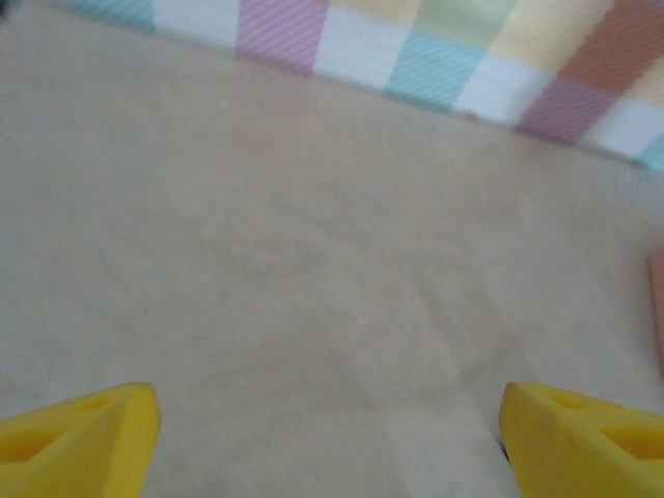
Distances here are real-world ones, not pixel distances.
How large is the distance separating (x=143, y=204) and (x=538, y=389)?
308 mm

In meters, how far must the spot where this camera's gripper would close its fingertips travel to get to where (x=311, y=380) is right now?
0.198

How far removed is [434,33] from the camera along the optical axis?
0.422 metres

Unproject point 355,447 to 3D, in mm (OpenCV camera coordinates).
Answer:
(19, 130, 267)

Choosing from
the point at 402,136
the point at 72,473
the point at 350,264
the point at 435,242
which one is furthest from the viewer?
the point at 402,136

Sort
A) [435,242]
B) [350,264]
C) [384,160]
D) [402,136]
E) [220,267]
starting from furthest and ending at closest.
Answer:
[402,136]
[384,160]
[435,242]
[350,264]
[220,267]

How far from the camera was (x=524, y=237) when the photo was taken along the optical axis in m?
0.413

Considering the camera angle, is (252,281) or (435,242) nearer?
(252,281)

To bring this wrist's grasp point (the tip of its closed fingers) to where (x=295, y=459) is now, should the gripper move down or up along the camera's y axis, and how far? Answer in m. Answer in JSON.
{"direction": "down", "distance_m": 0.096}

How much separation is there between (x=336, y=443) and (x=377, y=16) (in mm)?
396

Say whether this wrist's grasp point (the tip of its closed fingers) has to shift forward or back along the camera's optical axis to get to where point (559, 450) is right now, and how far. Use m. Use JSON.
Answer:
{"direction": "back", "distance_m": 0.021}

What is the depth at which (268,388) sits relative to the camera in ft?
0.893

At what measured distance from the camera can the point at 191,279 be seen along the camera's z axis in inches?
11.74

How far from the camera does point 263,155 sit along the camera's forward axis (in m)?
0.380

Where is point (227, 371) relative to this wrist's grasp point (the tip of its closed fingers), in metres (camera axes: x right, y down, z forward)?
(-0.066, 0.046, 0.178)

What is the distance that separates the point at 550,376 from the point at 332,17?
1.298 ft

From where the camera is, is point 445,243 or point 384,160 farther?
point 384,160

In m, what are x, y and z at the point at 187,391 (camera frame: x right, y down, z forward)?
(-0.088, 0.090, 0.258)

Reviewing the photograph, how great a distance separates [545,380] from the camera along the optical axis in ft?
1.087

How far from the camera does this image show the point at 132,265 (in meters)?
0.292

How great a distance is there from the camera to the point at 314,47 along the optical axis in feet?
1.449

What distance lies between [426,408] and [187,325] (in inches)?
7.09

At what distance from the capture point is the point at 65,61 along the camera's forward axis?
377 mm

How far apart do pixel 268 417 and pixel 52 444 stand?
0.213 metres

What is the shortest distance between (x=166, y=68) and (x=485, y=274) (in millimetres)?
370

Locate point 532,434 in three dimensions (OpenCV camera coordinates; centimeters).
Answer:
(4.1, 3.7, 8.0)

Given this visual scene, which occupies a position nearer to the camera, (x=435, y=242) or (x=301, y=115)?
(x=435, y=242)
